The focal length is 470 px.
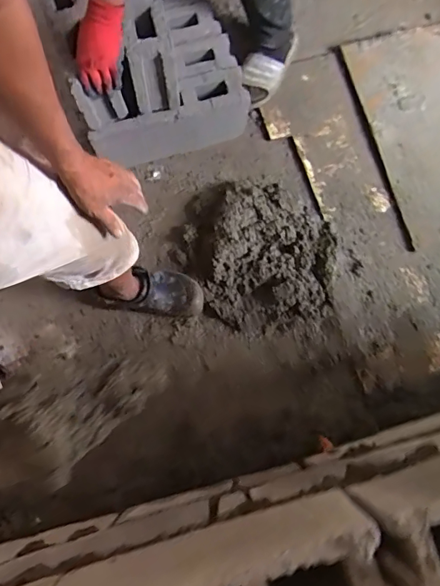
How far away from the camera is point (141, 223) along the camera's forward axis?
1237 millimetres

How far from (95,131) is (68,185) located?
497mm

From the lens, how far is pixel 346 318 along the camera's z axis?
1.188 meters

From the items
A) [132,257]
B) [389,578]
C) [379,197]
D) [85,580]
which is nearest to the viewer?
[389,578]

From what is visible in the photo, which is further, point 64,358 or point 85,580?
point 64,358

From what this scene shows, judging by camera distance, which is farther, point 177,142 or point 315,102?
point 315,102

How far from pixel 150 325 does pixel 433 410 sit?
2.394 ft

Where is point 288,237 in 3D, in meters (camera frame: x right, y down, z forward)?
(0.176, -0.144, 1.200)

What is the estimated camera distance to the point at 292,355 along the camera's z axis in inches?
46.31

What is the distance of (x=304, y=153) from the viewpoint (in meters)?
1.301

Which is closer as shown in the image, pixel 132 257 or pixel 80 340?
pixel 132 257

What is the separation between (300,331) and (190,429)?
1.185 ft

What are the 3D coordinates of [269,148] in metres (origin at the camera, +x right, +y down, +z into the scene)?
(0.141, -0.410, 1.332)

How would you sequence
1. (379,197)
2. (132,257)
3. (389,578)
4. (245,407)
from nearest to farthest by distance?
(389,578), (132,257), (245,407), (379,197)

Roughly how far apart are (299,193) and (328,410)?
580 millimetres

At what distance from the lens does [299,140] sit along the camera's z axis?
1.335 m

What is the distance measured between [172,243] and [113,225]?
538mm

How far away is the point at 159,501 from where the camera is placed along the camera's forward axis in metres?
1.025

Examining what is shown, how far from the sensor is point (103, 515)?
1068mm

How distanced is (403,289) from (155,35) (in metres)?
0.846

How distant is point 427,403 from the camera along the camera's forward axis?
1165 mm

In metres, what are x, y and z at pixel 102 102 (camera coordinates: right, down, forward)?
(-0.256, -0.416, 1.023)

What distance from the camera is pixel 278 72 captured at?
1316mm
